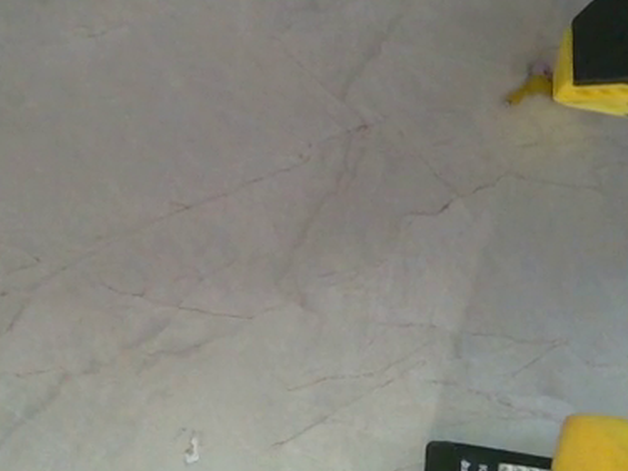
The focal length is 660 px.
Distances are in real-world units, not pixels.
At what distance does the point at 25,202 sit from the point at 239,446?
12.1 cm

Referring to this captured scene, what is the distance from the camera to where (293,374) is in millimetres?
265

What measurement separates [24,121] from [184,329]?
10.0 centimetres

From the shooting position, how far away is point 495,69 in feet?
1.149

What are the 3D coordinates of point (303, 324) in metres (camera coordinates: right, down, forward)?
(-0.005, 0.036, 0.271)

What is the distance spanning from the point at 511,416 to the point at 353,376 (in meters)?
0.082

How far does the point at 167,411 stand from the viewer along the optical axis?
0.786 ft

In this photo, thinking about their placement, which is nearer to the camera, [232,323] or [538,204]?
[232,323]

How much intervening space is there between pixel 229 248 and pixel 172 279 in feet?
0.089

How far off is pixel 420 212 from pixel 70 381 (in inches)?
6.66

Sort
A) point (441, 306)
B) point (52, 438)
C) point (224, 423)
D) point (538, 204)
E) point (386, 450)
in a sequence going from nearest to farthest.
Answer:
point (52, 438) → point (224, 423) → point (386, 450) → point (441, 306) → point (538, 204)

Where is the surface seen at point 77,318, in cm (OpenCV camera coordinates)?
(-8.6, 3.0, 23.2)

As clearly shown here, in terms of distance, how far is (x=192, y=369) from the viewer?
0.247 meters

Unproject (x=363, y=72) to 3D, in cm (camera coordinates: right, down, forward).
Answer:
(2.3, -7.7, 31.2)

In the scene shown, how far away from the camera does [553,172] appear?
35.2cm

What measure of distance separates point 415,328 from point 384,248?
3.7 centimetres

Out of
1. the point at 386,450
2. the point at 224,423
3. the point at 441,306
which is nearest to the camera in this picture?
the point at 224,423

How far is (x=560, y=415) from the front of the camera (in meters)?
0.320

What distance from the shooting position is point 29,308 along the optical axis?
22.5cm

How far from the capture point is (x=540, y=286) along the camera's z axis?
0.331 metres

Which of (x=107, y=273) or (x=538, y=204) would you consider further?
(x=538, y=204)

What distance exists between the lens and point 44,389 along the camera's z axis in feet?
0.729

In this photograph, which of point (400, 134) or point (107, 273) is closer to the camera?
point (107, 273)
